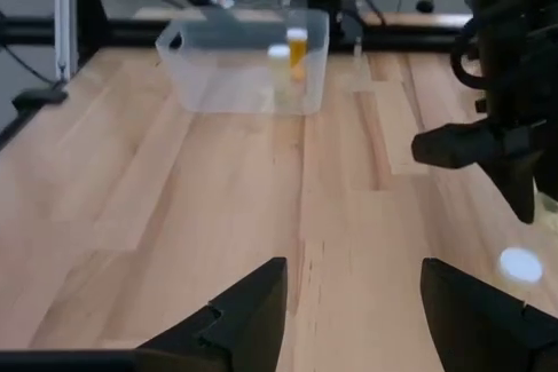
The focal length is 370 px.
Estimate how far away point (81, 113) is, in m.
0.46
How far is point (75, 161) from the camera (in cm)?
39.2
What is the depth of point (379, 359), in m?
0.25
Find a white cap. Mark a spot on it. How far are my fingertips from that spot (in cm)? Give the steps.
Where the fingertips would meet: pixel (360, 272), depth ≈ 10.9 cm
White cap: pixel (521, 268), depth ≈ 23.6 cm
Forward = object depth − fingertip depth = 23.6 − 10.9 = 12.7 cm
Right of the fingertips ≈ 11.6 cm
Down from the fingertips ≈ 2.0 cm
Total distance = √(forward² + right² + down²) = √(12.7² + 11.6² + 2.0²) = 17.3 cm
